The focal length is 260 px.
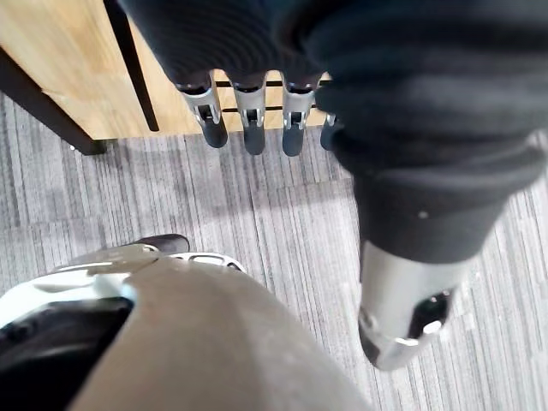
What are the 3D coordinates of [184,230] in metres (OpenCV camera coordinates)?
(-0.229, 0.042, 0.616)

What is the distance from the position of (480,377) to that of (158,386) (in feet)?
3.679

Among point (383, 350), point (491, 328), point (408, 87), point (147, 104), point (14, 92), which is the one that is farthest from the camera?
point (491, 328)

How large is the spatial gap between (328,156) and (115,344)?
2.311 feet

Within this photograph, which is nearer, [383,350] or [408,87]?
[408,87]

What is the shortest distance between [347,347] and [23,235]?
793 mm

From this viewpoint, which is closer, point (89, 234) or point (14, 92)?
point (14, 92)

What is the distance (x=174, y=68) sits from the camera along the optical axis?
8.6cm

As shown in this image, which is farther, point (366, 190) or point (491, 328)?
point (491, 328)

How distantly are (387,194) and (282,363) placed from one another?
0.067m

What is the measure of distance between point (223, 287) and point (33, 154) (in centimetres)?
66.1

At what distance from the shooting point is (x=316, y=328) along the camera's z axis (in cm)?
68.8

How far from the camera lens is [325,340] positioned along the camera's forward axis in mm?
693

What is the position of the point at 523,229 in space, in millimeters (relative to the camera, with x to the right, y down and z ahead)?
(864, 60, 926)

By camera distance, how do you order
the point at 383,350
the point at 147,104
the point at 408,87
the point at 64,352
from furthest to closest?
1. the point at 147,104
2. the point at 64,352
3. the point at 383,350
4. the point at 408,87

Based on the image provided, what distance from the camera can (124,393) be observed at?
0.072 metres

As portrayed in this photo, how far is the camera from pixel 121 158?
592mm

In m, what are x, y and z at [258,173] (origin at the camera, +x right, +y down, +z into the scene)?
(-0.060, -0.104, 0.677)

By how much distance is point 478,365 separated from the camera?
2.730ft

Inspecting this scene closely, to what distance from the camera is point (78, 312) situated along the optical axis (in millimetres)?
133

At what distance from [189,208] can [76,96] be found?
311 mm

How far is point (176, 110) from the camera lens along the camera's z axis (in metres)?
0.452

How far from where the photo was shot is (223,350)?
0.088 metres
